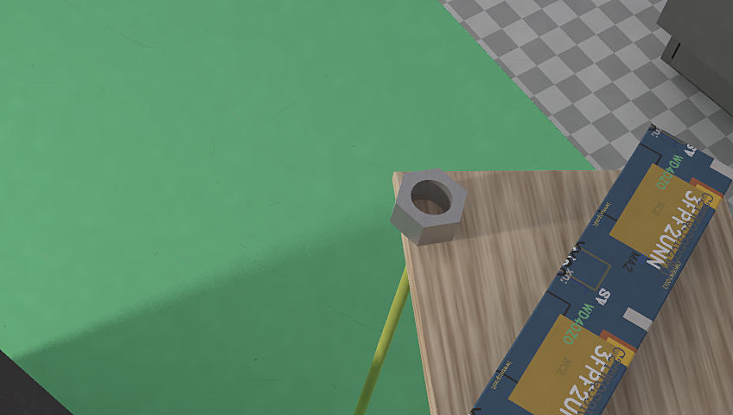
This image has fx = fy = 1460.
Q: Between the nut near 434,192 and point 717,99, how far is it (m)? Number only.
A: 1.355
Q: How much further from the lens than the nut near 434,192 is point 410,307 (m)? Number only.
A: 0.301
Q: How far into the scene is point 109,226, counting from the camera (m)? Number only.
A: 1.017
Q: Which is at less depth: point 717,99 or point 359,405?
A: point 359,405
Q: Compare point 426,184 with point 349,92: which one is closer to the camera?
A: point 426,184
